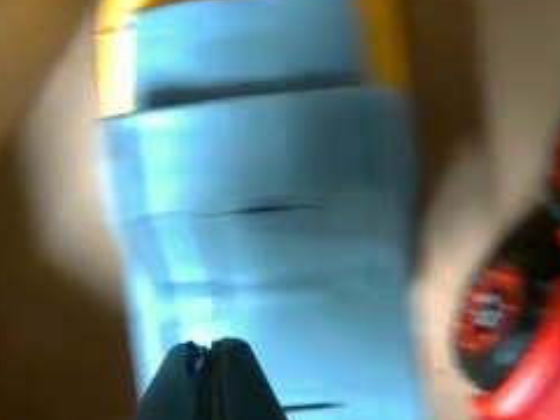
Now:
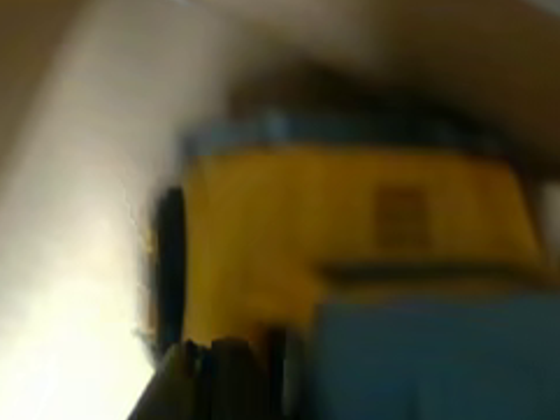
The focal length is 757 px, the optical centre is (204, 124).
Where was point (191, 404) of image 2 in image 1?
on the gripper
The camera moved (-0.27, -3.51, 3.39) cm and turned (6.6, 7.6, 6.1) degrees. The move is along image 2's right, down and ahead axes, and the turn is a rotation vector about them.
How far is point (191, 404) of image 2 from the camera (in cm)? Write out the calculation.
Same point in image 1: it moves with the camera, so can't triangulate
Depth ≈ 7.3 cm
